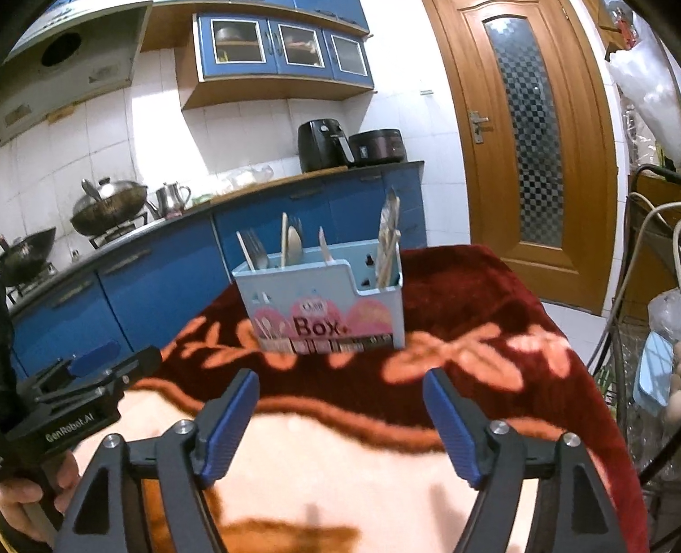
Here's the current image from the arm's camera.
I need to know: is the spot at [223, 334] over 80 centimetres from the camera? (yes/no)
=> no
How far does the spot at [288, 278] sit from the spot at [476, 183] in centimetres?
=> 141 centimetres
From the camera, how far is the spot at [288, 278] in centimetres?
=> 29 centimetres
What's the distance between the spot at [461, 105] and the spot at [437, 138] in centimetres?
=> 25 centimetres
How far off is the spot at [461, 105] from whoever took this picture in centimetres?
=> 117 centimetres
camera to the spot at [343, 427] distance pls
(in centimetres)
=> 20 centimetres
Tell me the distance from the viewpoint to the spot at [170, 330]. (in centimetres)
=> 69 centimetres
In this picture, how far from the camera is the spot at [437, 138] in centimetres?
=> 136 centimetres
